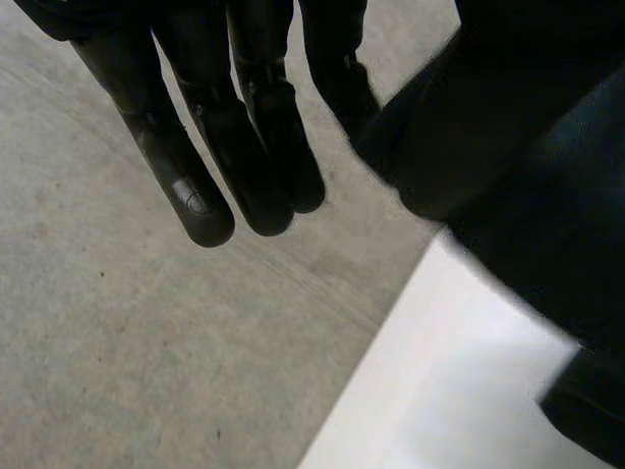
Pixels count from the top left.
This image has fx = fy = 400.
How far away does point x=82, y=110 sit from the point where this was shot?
~49.3 cm
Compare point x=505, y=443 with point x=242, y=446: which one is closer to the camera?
point x=505, y=443
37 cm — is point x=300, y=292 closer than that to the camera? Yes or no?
no
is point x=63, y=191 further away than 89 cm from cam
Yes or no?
no
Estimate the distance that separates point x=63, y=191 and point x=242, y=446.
~36.5 cm
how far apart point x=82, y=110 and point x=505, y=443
~54.7 cm
